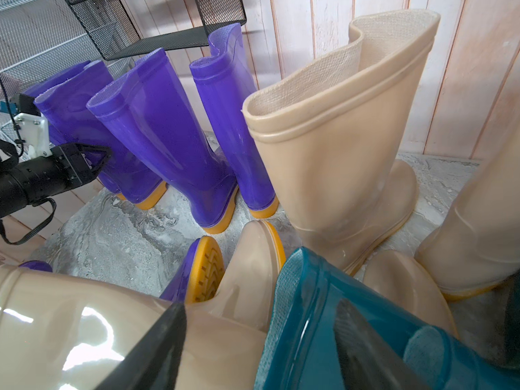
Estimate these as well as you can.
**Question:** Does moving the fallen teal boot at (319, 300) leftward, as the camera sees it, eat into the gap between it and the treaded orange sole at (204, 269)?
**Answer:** Yes.

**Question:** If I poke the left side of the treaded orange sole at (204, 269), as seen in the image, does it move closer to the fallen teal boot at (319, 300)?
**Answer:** Yes.

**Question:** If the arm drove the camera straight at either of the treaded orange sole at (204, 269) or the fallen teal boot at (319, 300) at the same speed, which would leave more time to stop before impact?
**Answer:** The treaded orange sole.

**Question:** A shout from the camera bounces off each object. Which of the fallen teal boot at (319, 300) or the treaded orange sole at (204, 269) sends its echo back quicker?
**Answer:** The fallen teal boot.

